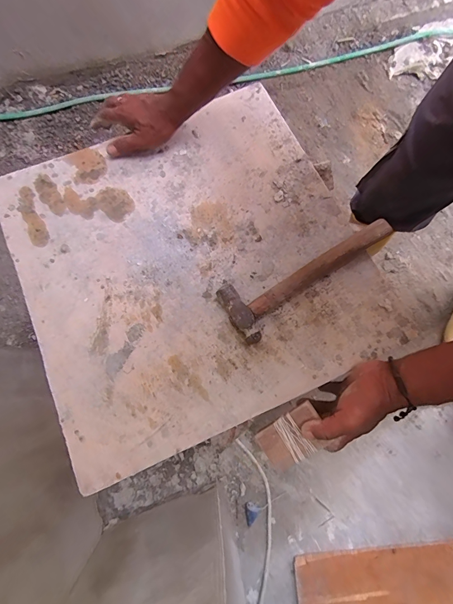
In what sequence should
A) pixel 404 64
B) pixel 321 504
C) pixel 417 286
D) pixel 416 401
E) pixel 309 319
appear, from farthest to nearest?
pixel 404 64 > pixel 417 286 > pixel 321 504 > pixel 309 319 > pixel 416 401

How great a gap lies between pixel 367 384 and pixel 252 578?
0.816 meters

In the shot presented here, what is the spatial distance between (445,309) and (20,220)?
1172mm

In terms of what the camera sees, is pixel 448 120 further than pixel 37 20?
No

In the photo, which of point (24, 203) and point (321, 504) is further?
point (321, 504)

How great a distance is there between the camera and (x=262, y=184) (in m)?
0.523

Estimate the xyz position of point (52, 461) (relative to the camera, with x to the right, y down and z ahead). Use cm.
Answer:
(-35.4, 32.2, 67.6)

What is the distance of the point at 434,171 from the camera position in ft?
1.771

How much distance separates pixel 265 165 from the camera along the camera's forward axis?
53.1 centimetres

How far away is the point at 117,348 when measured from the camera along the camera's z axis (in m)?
0.466

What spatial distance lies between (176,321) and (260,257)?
0.158 metres

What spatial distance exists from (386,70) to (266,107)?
1.057 m

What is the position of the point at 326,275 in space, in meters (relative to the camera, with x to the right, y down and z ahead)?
(0.147, -0.041, 0.492)

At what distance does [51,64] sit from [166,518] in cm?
131.7

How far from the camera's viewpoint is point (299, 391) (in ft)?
1.512

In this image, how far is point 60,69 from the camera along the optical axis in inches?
39.03

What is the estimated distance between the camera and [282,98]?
1175 mm

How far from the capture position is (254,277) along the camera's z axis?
0.492m

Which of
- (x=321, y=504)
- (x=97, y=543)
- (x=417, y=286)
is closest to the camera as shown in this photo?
(x=97, y=543)

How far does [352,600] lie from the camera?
922 millimetres

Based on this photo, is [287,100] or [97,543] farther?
[287,100]

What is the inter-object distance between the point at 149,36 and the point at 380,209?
3.368 feet

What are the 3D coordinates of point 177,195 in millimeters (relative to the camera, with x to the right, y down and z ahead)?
(-79, -174, 518)
